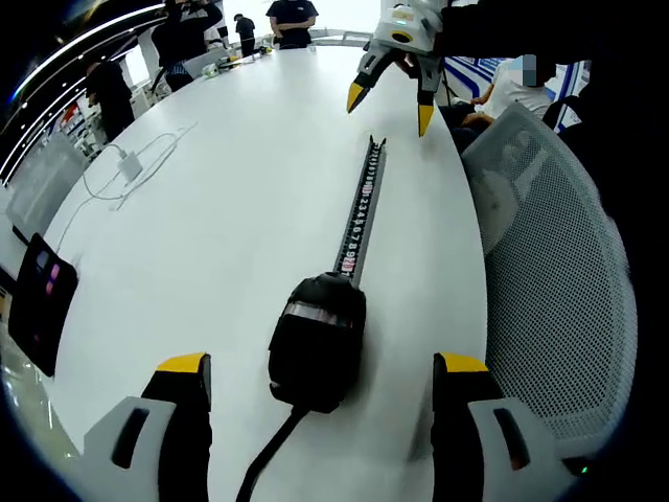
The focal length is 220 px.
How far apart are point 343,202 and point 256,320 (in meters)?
0.163

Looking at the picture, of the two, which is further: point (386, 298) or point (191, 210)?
point (191, 210)

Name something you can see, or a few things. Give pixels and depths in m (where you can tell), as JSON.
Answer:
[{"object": "case", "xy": [316, 340], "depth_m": 0.093}, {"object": "blade", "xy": [361, 215], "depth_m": 0.236}, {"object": "mesh chair", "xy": [544, 263]}]

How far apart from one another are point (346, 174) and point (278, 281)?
17.0 centimetres

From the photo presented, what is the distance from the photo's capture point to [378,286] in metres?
0.205

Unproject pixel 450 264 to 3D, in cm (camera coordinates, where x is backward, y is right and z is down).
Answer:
(-21.7, 13.1, 1.0)

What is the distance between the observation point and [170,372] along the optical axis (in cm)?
7.1

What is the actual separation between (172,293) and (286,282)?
0.132 m

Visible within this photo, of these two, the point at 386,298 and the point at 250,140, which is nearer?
the point at 386,298

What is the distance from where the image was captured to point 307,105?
1.352 ft

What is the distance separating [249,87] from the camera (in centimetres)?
52.9

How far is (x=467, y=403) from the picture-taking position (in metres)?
0.056

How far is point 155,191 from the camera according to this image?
11.11 inches

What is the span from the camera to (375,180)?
26.5cm

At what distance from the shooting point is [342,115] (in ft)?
1.250

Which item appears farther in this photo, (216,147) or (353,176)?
(216,147)

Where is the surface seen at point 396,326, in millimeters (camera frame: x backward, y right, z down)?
(-186, 60, 65)

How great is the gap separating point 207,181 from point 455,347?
1.246 feet
